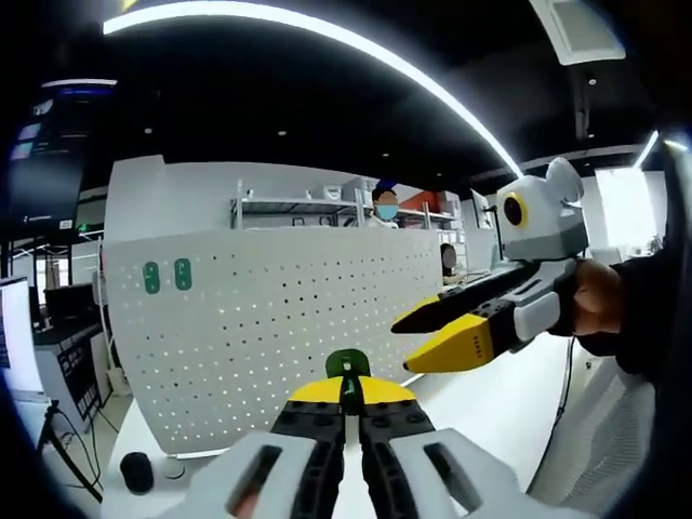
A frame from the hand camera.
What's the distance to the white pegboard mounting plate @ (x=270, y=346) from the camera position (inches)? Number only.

13.0

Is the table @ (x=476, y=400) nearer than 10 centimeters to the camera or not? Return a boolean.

False

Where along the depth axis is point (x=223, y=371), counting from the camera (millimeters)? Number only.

284

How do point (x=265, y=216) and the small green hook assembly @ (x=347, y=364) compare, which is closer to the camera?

small green hook assembly @ (x=347, y=364)

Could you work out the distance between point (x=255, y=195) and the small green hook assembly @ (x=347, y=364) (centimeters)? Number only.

303.8

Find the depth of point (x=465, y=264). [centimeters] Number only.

449.7

